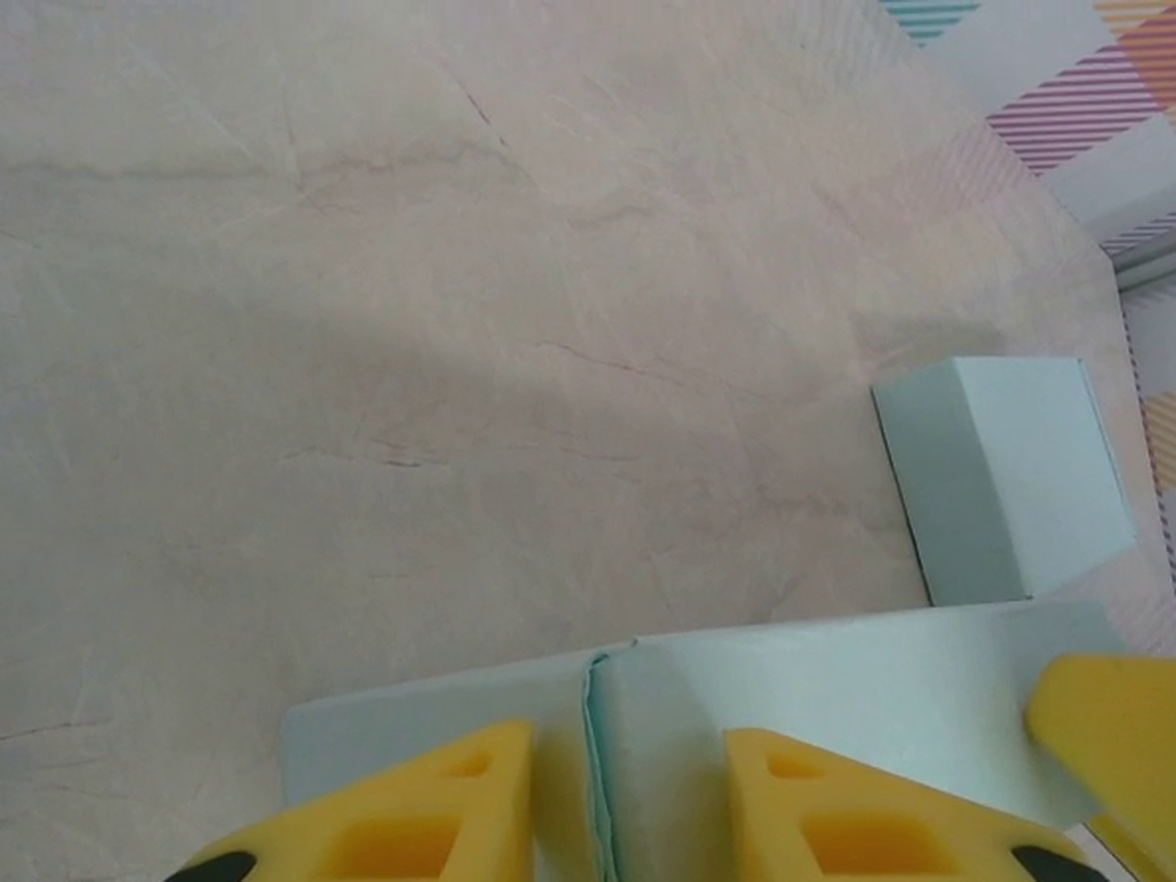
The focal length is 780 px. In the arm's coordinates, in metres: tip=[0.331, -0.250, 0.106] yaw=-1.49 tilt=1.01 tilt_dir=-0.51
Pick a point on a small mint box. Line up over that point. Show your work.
Small mint box: pixel (1008, 475)
Spot straight below the gripper: (628, 771)
Offset right in the picture ≈ 0.251 m
Offset up in the picture ≈ 0.104 m
Picture right, in the arm's axes = (cos(yaw), sin(yaw)) = (cos(-1.49), sin(-1.49)) = (0.081, -0.997)
Picture up, in the arm's axes = (-sin(yaw), cos(yaw)) = (0.997, 0.081)
Move = offset right × picture right + offset up × picture up = 0.251 × (0.081, -0.997) + 0.104 × (0.997, 0.081) = (0.124, -0.242) m
Goal = tip + move = (0.331, -0.250) + (0.124, -0.242) = (0.455, -0.492) m
Distance to move = √(0.124² + (-0.242)²) = 0.272 m
Lined up before the move (within 0.02 m)? 0.272 ≥ 0.02, so no
